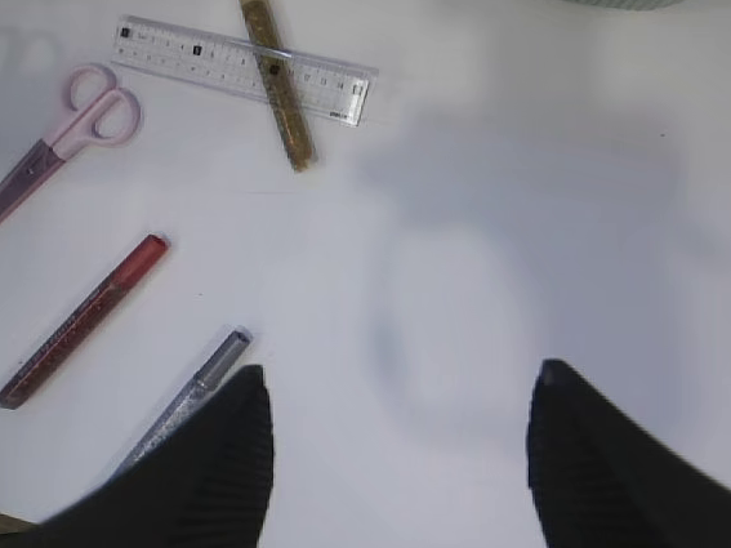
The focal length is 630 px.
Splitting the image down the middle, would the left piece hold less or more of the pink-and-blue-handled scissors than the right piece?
More.
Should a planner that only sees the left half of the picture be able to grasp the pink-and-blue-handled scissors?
Yes.
